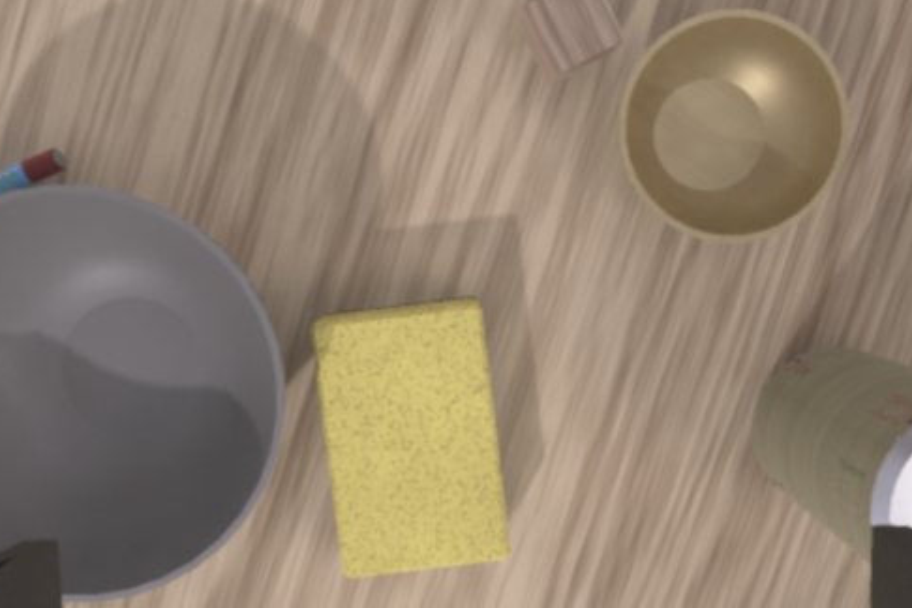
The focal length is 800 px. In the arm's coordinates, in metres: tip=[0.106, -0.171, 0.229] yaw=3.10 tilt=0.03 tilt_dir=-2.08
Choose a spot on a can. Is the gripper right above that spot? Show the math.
Can: pixel (909, 456)
Spot straight below the gripper: (453, 335)
Gap right in the image ≈ 0.144 m
Gap up in the image ≈ -0.031 m
Image right, in the arm's axes = (cos(yaw), sin(yaw)) = (cos(3.10), sin(3.10)) = (-0.999, 0.042)
Image up, in the arm's axes = (-sin(yaw), cos(yaw)) = (-0.042, -0.999)
Move = gap right * image right + gap up * image up = 0.144 * (-0.999, 0.042) + (-0.031) * (-0.042, -0.999) = (-0.143, 0.037) m
Goal = tip + move = (0.106, -0.171) + (-0.143, 0.037) = (-0.037, -0.134) m
Length of the move = sqrt((-0.143)^2 + 0.037^2) = 0.148 m
Lined up (within 0.02 m)? 0.148 >= 0.02, so no
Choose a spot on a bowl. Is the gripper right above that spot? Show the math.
Bowl: pixel (732, 126)
Spot straight below the gripper: (453, 335)
Gap right in the image ≈ 0.126 m
Gap up in the image ≈ 0.086 m
Image right, in the arm's axes = (cos(yaw), sin(yaw)) = (cos(3.10), sin(3.10)) = (-0.999, 0.042)
Image up, in the arm's axes = (-sin(yaw), cos(yaw)) = (-0.042, -0.999)
Move = gap right * image right + gap up * image up = 0.126 * (-0.999, 0.042) + 0.086 * (-0.042, -0.999) = (-0.129, -0.081) m
Goal = tip + move = (0.106, -0.171) + (-0.129, -0.081) = (-0.023, -0.252) m
Length of the move = sqrt((-0.129)^2 + (-0.081)^2) = 0.152 m
Lined up (within 0.02 m)? 0.152 >= 0.02, so no
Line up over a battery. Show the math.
Battery: pixel (15, 177)
Spot straight below the gripper: (453, 335)
Gap right in the image ≈ -0.188 m
Gap up in the image ≈ 0.070 m
Image right, in the arm's axes = (cos(yaw), sin(yaw)) = (cos(3.10), sin(3.10)) = (-0.999, 0.042)
Image up, in the arm's axes = (-sin(yaw), cos(yaw)) = (-0.042, -0.999)
Move = gap right * image right + gap up * image up = -0.188 * (-0.999, 0.042) + 0.070 * (-0.042, -0.999) = (0.185, -0.078) m
Goal = tip + move = (0.106, -0.171) + (0.185, -0.078) = (0.291, -0.249) m
Length of the move = sqrt(0.185^2 + (-0.078)^2) = 0.201 m
Lined up before moving (within 0.02 m)? 0.201 >= 0.02, so no
